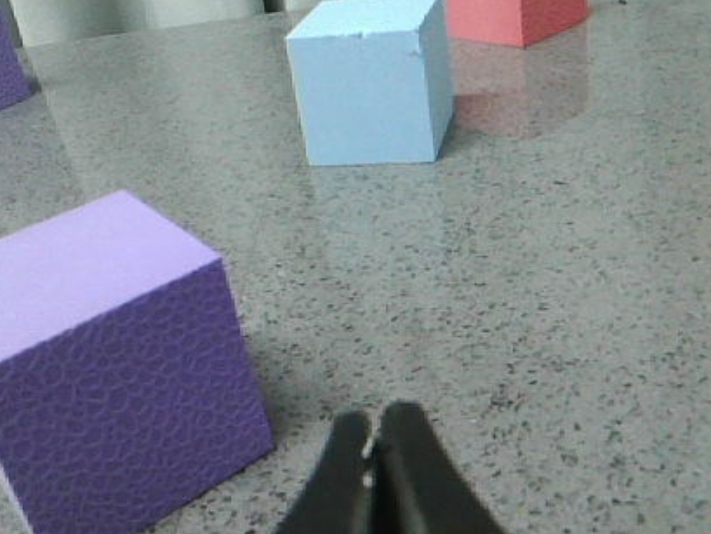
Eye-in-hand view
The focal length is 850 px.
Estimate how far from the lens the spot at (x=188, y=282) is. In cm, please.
20 centimetres

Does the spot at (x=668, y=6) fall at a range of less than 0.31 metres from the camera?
nope

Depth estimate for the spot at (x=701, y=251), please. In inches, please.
11 inches

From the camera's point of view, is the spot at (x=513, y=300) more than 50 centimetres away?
nope

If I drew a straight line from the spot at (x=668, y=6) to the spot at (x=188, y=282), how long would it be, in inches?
17 inches

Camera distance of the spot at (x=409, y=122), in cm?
37 centimetres

